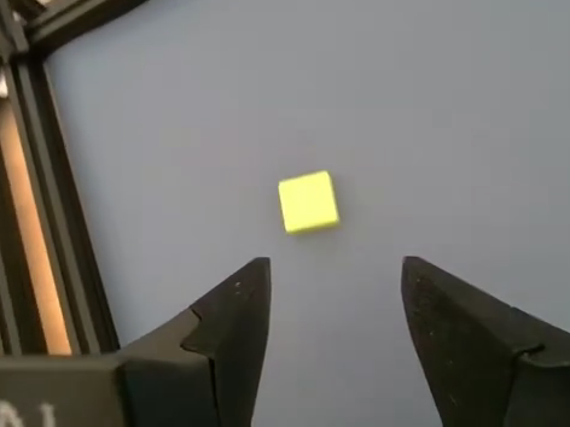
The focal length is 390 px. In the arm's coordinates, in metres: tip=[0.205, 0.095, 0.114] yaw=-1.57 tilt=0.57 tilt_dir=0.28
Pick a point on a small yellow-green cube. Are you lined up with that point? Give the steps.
Small yellow-green cube: pixel (309, 200)
Going straight down, the gripper lands at: (355, 287)
Offset right in the image: about -0.025 m
Offset up in the image: about 0.050 m
Image right, in the arm's axes = (cos(yaw), sin(yaw)) = (cos(-1.57), sin(-1.57)) = (0.001, -1.000)
Image up, in the arm's axes = (-sin(yaw), cos(yaw)) = (1.000, 0.001)
Move = offset right * image right + offset up * image up = -0.025 * (0.001, -1.000) + 0.050 * (1.000, 0.001) = (0.050, 0.025) m
Goal = tip + move = (0.205, 0.095) + (0.050, 0.025) = (0.255, 0.120) m
Distance to move = sqrt(0.050^2 + 0.025^2) = 0.056 m
Lined up (within 0.02 m)? 0.056 >= 0.02, so no
